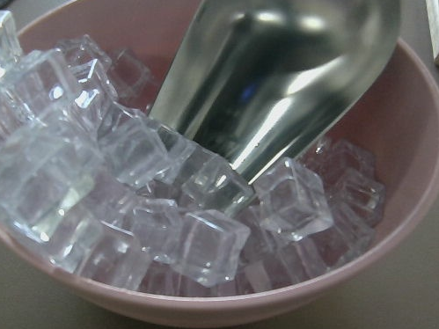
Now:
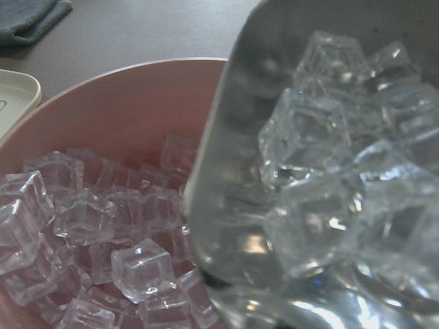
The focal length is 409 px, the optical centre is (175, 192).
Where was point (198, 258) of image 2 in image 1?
moved
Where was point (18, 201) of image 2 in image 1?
moved
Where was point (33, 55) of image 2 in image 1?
hidden
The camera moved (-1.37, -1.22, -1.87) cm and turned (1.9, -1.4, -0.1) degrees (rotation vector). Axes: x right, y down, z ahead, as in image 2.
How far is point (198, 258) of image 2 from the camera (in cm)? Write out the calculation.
Same point in image 1: it moved, so can't triangulate
Estimated depth ≈ 14.6 cm
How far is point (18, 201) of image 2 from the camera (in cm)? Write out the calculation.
Same point in image 1: it moved, so can't triangulate
Estimated depth ≈ 19.5 cm
